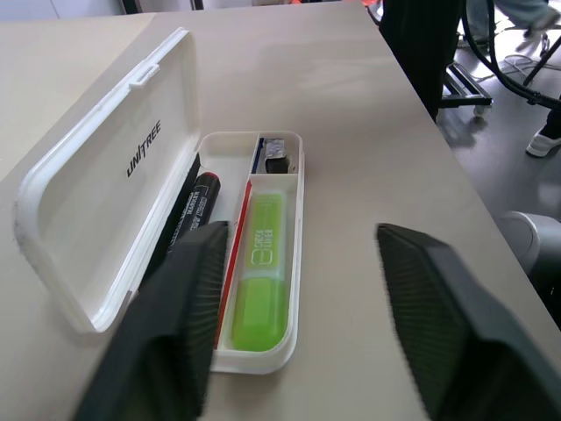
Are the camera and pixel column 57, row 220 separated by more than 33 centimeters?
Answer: no
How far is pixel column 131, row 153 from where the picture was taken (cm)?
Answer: around 19.9 centimeters
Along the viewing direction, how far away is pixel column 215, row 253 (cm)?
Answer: around 8.4 centimeters
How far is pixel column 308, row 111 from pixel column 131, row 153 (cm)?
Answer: around 21.5 centimeters
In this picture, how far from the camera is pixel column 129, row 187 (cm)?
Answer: around 20.3 centimeters
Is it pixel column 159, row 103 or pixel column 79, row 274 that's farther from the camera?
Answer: pixel column 159, row 103
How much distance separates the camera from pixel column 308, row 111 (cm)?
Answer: around 36.5 centimeters
